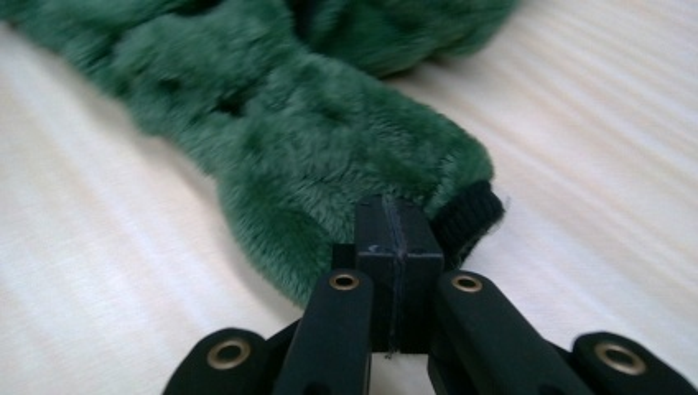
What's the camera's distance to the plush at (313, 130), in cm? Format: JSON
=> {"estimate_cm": 9.7}
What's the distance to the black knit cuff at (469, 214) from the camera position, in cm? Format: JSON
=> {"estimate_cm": 8.7}
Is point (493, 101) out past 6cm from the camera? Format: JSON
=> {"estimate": true}
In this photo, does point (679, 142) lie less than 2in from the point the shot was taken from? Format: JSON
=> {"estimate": false}
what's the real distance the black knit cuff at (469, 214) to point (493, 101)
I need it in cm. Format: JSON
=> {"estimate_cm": 7.4}
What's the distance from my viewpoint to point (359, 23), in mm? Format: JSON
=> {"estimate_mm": 122}
